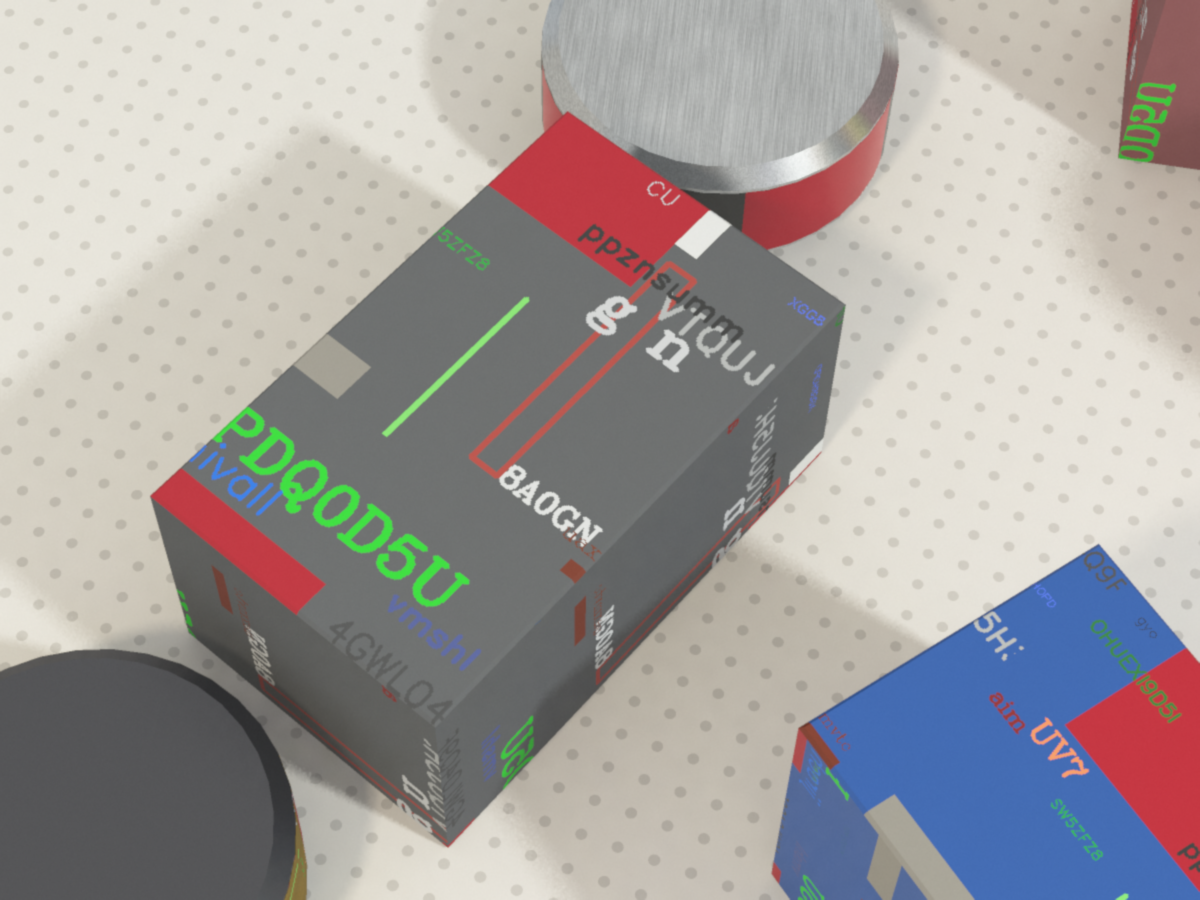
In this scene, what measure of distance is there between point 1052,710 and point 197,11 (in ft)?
0.996

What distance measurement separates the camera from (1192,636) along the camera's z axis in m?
0.581

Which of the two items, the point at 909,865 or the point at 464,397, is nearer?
the point at 909,865

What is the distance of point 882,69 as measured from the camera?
0.616m

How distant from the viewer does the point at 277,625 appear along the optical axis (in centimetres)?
52.6

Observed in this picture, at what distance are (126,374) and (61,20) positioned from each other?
0.108 metres

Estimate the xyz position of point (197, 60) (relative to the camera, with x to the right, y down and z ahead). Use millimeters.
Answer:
(-101, -98, 659)

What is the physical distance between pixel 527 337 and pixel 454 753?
0.088m

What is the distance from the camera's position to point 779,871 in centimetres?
54.5

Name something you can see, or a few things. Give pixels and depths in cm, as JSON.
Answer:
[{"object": "box", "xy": [502, 471], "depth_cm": 52.7}]

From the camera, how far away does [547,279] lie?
0.551 meters

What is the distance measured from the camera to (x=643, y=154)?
1.980 ft

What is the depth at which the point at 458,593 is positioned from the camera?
1.684 ft

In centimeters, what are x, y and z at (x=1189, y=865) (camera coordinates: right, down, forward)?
(10.6, 7.5, 47.3)

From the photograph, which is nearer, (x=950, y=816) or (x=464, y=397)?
(x=950, y=816)

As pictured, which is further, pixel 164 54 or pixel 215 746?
pixel 164 54

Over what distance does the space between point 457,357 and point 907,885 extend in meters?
0.145

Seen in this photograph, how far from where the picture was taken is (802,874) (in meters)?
0.532
